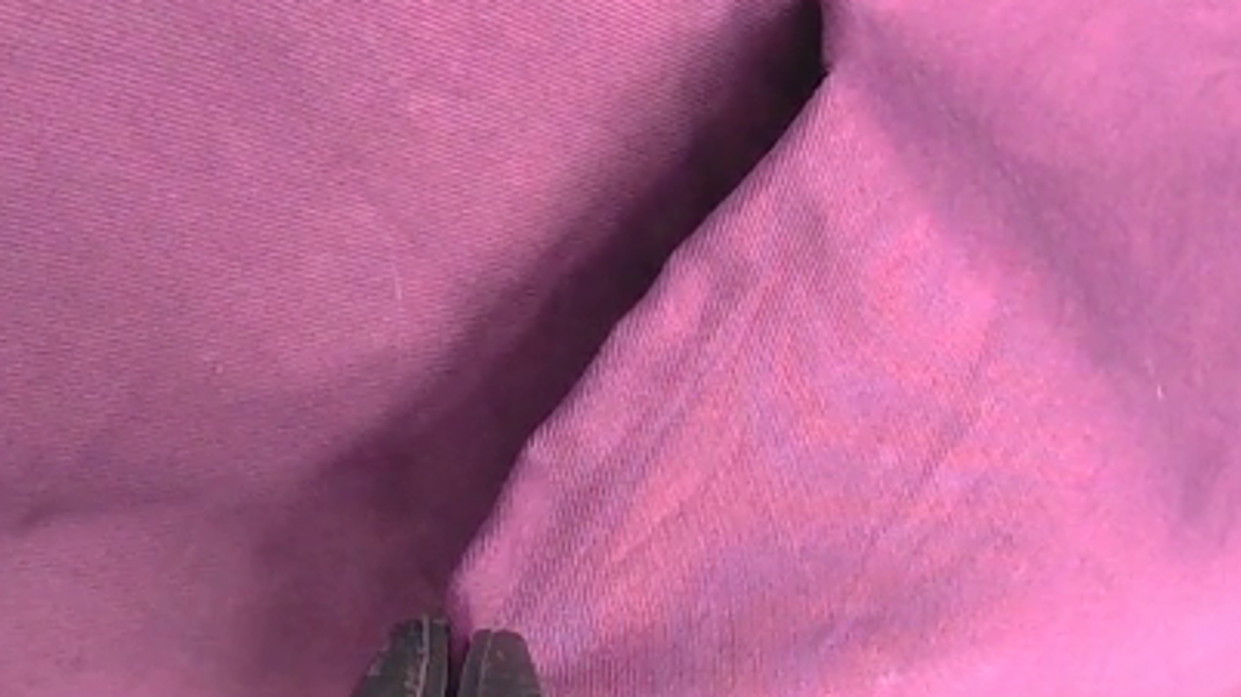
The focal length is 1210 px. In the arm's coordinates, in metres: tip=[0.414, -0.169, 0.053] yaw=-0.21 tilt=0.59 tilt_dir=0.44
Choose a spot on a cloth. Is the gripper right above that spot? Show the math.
Cloth: at (902, 374)
Where the gripper would land: (356, 518)
Offset right in the image: about 0.071 m
Offset up in the image: about 0.020 m
Image right, in the arm's axes = (cos(yaw), sin(yaw)) = (cos(-0.21), sin(-0.21)) = (0.978, -0.208)
Image up, in the arm's axes = (-sin(yaw), cos(yaw)) = (0.208, 0.978)
Move = offset right * image right + offset up * image up = 0.071 * (0.978, -0.208) + 0.020 * (0.208, 0.978) = (0.074, 0.005) m
New position = tip + move = (0.414, -0.169) + (0.074, 0.005) = (0.488, -0.164) m
Length of the move = sqrt(0.074^2 + 0.005^2) = 0.074 m
Lined up (within 0.02 m)? 0.074 >= 0.02, so no
